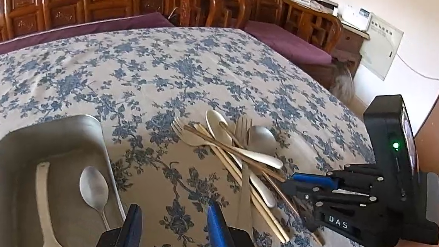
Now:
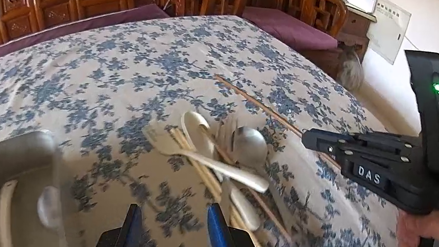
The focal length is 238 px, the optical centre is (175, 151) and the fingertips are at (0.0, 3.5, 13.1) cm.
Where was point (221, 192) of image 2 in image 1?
[241, 177]
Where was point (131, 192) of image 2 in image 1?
[164, 175]
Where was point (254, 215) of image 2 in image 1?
[270, 196]
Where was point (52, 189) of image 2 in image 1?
[93, 168]
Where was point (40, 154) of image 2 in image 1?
[78, 137]
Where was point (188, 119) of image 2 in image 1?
[210, 116]
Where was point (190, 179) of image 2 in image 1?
[214, 165]
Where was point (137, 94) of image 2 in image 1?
[159, 94]
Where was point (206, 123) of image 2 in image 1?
[225, 121]
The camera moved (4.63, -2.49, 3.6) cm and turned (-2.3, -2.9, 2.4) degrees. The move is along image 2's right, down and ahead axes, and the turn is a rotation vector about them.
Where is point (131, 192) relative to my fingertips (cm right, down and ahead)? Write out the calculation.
Same point in image 1: (164, 175)
Lens distortion: small
With the camera's turn undone = (164, 175) rotated by (2.3, 2.9, -2.4) degrees = (177, 166)
Disparity in x = 177 − 131 = 46 px
Pixels from centre = 177 − 175 = 2 px
Depth = (focal length × move right − pixels from centre × move ahead) ÷ disparity = (238 × 4.63 − 2 × 3.6) ÷ 46 = (1101.94 − 7.2) ÷ 46 = 1094.74 ÷ 46 = 23.8 cm
Right of the camera ≈ -4.5 cm
Down from the camera ≈ 4.2 cm
From the fingertips = (right, down, depth) − fingertips = (-4.5, 4.2, 23.8) − (0.0, 3.5, 13.1) = (-4.5, 0.7, 10.7) cm
If I closed now, would that point be between the fingertips? no
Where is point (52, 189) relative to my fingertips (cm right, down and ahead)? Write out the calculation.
Same point in image 1: (93, 168)
Lens distortion: too large to triangulate
Depth by eye ≈ 20.8 cm
Right of the camera ≈ -12.0 cm
Down from the camera ≈ 3.7 cm
From the fingertips = (right, down, depth) − fingertips = (-12.0, 3.7, 20.8) − (0.0, 3.5, 13.1) = (-12.0, 0.2, 7.7) cm
If I closed now, would that point be between the fingertips? no
